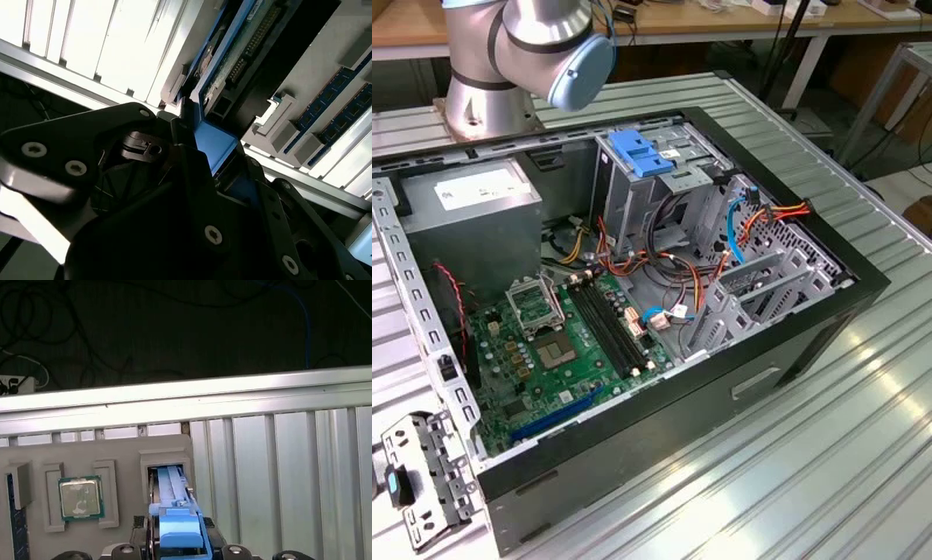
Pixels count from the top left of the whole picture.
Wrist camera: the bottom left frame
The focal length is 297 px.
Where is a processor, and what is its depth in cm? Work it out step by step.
Pixel: (79, 498)
Edge pixels: (60, 500), (102, 496)
Size in pixels = √((102 - 60)² + (500 - 496)²) = 42 px
Physical size ≈ 3.7 cm
Depth = focal length × physical size / size in pixels = 297 × 3.7 / 42 = 26.2 cm
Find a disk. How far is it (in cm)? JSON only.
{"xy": [171, 489], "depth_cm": 17.8}
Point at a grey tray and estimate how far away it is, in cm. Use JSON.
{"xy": [118, 454], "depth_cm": 26.6}
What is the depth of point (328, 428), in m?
0.279
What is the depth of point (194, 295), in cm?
108.6
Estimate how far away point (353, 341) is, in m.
1.118
